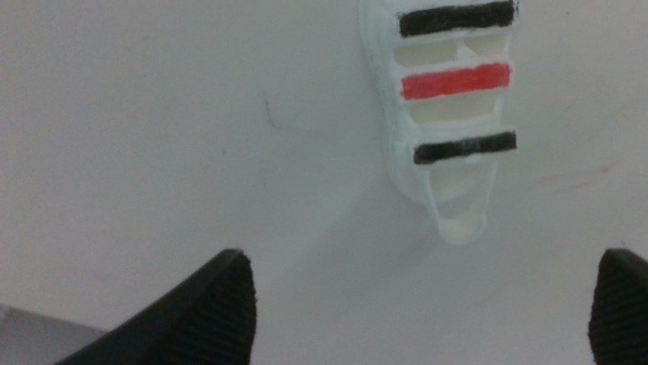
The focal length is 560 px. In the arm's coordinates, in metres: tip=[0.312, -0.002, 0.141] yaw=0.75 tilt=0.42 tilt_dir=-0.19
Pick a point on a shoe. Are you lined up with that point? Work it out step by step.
Shoe: pixel (440, 73)
Spot straight below the gripper: (335, 20)
Offset right in the picture: about 0.029 m
Offset up in the picture: about -0.004 m
Picture right, in the arm's axes = (cos(yaw), sin(yaw)) = (cos(0.75), sin(0.75)) = (0.732, 0.682)
Picture up, in the arm's axes = (-sin(yaw), cos(yaw)) = (-0.682, 0.732)
Move = offset right * picture right + offset up * picture up = 0.029 * (0.732, 0.682) + (-0.004) * (-0.682, 0.732) = (0.024, 0.017) m
Target = tip + move = (0.312, -0.002) + (0.024, 0.017) = (0.336, 0.015) m
Length of the move = sqrt(0.024^2 + 0.017^2) = 0.029 m
Lined up (within 0.02 m)? 0.029 >= 0.02, so no
